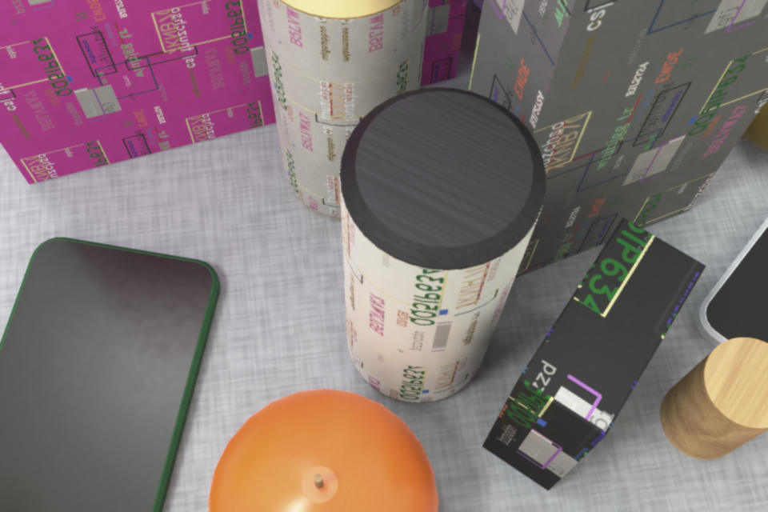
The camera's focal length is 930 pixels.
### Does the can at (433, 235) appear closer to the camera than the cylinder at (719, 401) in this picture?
Yep.

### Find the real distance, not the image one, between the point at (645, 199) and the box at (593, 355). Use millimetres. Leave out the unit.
104

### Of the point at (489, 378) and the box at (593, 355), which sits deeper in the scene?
point at (489, 378)

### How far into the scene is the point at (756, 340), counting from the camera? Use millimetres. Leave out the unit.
306

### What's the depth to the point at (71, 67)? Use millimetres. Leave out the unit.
323

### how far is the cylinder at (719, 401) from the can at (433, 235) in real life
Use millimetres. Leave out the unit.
131

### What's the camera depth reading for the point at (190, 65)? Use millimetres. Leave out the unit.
342

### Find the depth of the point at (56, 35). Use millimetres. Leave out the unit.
307

